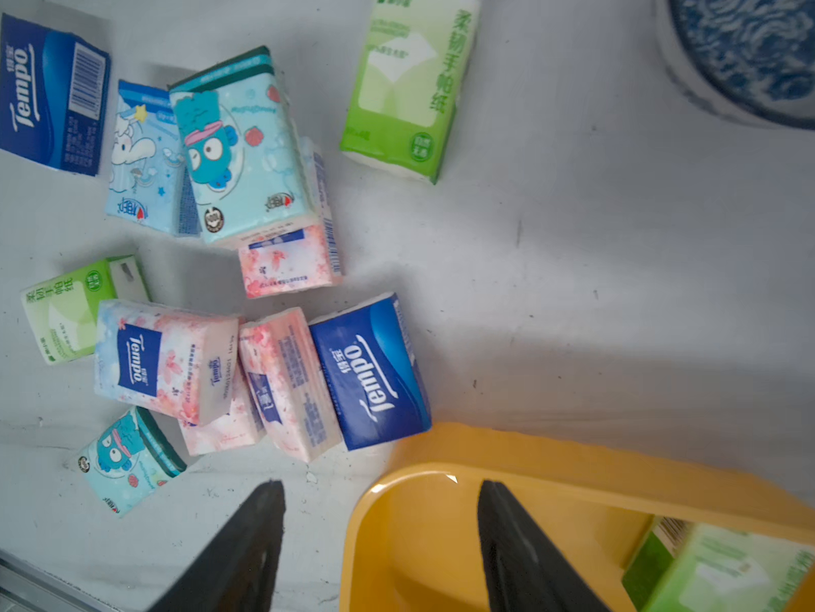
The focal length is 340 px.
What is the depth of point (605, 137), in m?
0.175
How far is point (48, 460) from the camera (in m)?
0.280
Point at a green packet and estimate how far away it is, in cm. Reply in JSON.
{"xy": [423, 32], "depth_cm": 15.9}
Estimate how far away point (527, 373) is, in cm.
19.9
